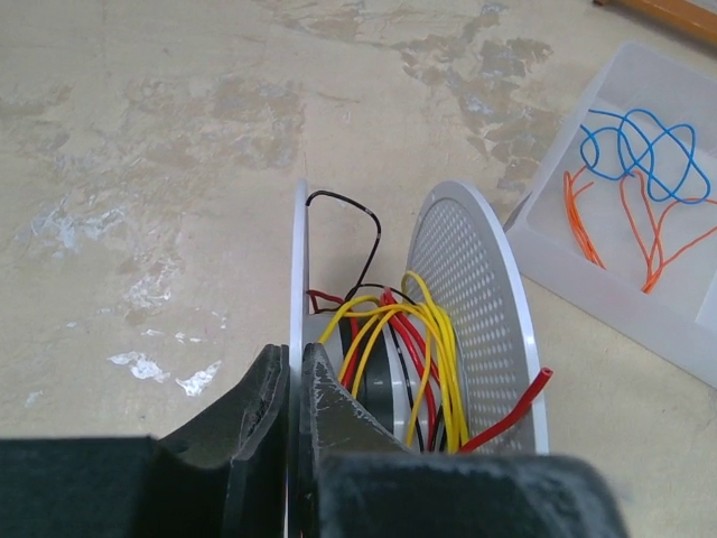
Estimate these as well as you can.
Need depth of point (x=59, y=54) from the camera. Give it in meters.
0.373 metres
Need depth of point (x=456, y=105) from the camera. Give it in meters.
0.388 metres
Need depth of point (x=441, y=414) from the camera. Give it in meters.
0.174 metres
